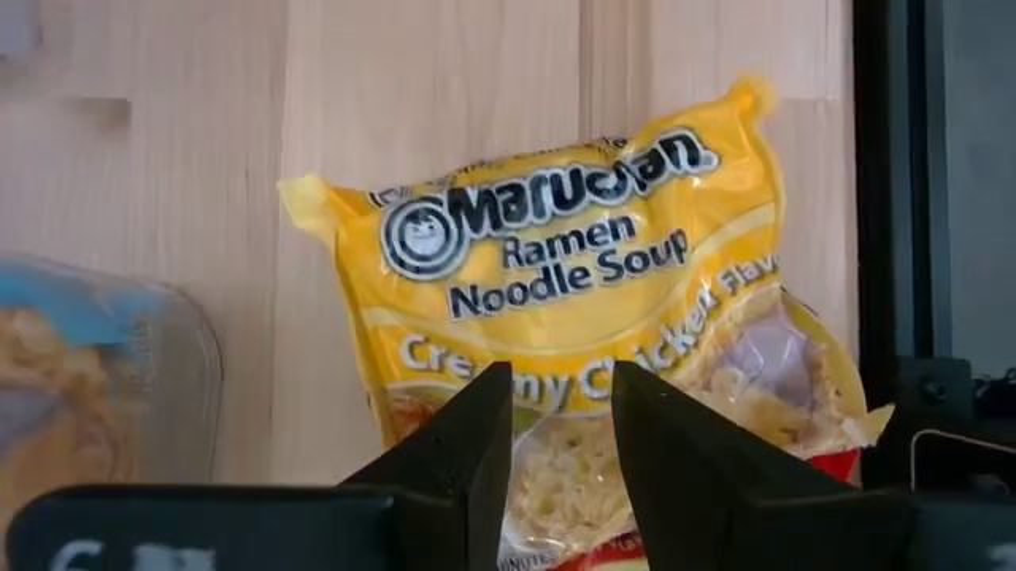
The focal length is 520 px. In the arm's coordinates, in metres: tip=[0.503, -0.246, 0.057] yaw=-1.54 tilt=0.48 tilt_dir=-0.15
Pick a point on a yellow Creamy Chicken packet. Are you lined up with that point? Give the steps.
Yellow Creamy Chicken packet: at (588, 319)
Going straight down, the gripper lands at: (545, 376)
Offset right in the picture: about 0.010 m
Offset up in the picture: about 0.015 m
Picture right, in the arm's axes = (cos(yaw), sin(yaw)) = (cos(-1.54), sin(-1.54)) = (0.031, -1.000)
Picture up, in the arm's axes = (-sin(yaw), cos(yaw)) = (1.000, 0.031)
Move = offset right * picture right + offset up * picture up = 0.010 * (0.031, -1.000) + 0.015 * (1.000, 0.031) = (0.015, -0.010) m
New position = tip + move = (0.503, -0.246) + (0.015, -0.010) = (0.518, -0.256) m
Length of the move = sqrt(0.015^2 + (-0.010)^2) = 0.018 m
Lined up (within 0.02 m)? 0.018 < 0.02, so yes
